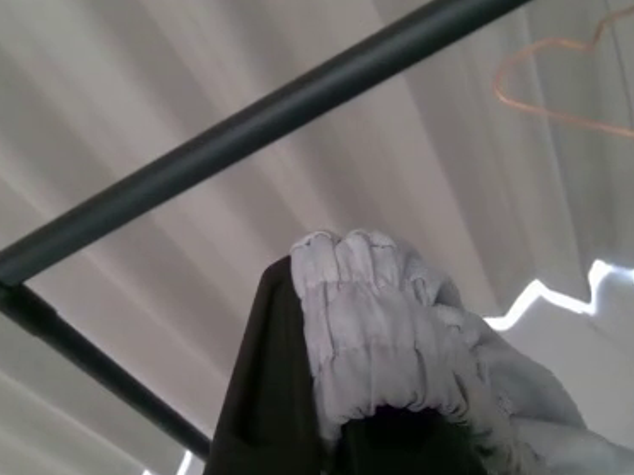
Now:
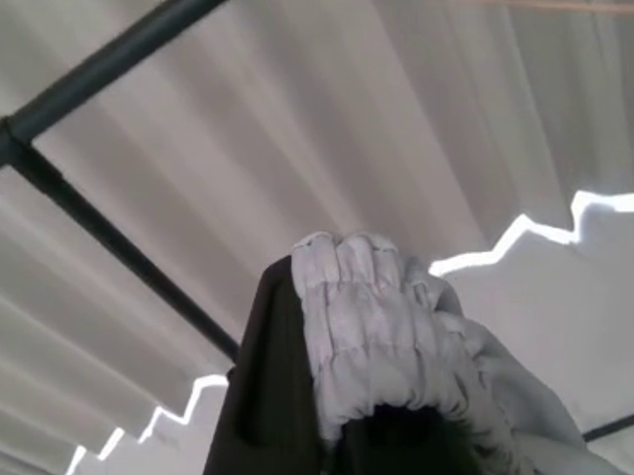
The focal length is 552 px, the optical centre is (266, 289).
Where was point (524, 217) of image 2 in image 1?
[537, 282]
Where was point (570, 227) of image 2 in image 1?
[586, 297]
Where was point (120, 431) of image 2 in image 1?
out of view
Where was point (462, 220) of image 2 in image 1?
[476, 286]
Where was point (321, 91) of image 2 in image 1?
[337, 156]
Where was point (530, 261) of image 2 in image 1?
[545, 330]
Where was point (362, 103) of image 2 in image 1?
[380, 169]
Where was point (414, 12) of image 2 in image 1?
[442, 82]
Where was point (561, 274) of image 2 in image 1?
[578, 351]
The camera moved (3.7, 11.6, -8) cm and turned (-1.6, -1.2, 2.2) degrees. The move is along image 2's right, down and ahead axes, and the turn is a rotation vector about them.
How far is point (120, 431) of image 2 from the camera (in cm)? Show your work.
Same point in image 1: out of view, so can't triangulate
Depth by eye ≈ 180.8 cm
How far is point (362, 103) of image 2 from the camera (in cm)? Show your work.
Same point in image 1: (380, 169)
Lens distortion: small
Corrected for the turn = (380, 169) rotated by (1.6, 1.2, -2.2) degrees = (388, 148)
Shift in y = 148 − 103 = 45 px
Pixels from centre = 148 − 289 = -141 px
Depth = (focal length × move down − pixels from centre × move ahead) / shift = (552 × 11.6 − (-141) × (-8)) / 45 = (6403.2 − 1128) / 45 = 5275.2 / 45 = 117.2 cm
